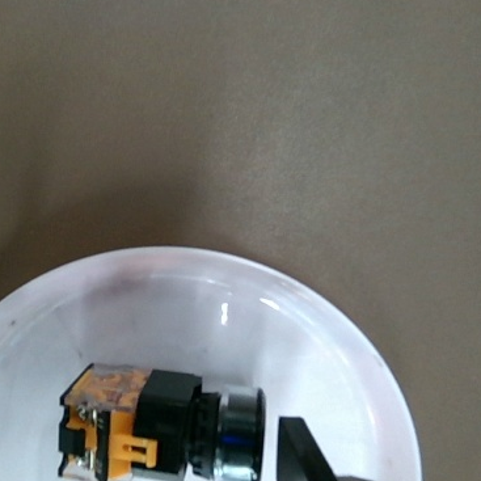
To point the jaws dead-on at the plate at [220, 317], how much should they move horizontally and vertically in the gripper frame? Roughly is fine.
The in-plane displacement from the gripper axis to the plate at [220, 317] amounts to 3 cm to the right and 3 cm up.
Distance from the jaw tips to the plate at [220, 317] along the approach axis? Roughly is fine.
Roughly 3 cm.
